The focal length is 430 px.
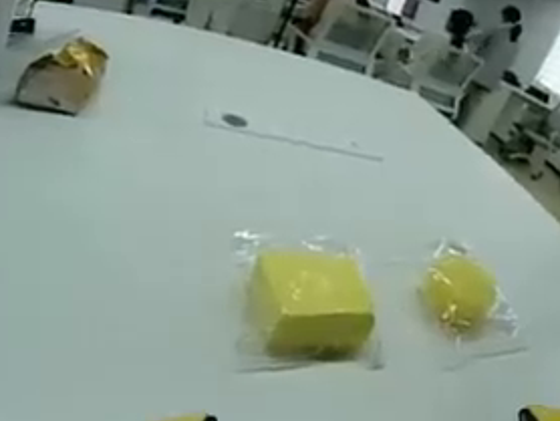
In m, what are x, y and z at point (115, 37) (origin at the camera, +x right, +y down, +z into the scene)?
(-0.379, -0.374, 0.843)

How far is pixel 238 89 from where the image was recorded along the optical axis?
780mm

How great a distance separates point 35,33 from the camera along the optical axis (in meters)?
0.72

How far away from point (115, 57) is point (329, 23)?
6.911 feet

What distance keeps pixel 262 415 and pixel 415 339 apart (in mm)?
176

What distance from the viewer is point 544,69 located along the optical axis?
15.361 feet

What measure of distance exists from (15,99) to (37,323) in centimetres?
38.1

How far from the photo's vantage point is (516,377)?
0.35 meters

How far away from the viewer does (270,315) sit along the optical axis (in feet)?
1.02

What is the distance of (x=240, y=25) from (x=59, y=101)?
2825mm

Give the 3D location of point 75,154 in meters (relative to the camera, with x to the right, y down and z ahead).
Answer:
(-0.236, -0.063, 0.445)

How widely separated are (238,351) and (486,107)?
4.27 m

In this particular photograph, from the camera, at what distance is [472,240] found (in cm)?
57.7

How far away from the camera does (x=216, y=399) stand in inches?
10.46

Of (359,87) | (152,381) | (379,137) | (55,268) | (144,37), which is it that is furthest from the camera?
(359,87)

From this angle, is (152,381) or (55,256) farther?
(55,256)

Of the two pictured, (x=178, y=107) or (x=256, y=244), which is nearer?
(x=256, y=244)

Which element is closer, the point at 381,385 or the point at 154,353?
the point at 154,353

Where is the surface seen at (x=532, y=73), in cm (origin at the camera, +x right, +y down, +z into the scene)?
(334.1, -192.2, 484.2)

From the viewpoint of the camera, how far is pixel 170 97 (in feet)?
2.14

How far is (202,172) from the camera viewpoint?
50.1cm

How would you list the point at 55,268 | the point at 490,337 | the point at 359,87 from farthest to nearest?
the point at 359,87 > the point at 490,337 > the point at 55,268

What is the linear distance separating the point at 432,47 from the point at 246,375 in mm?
3163
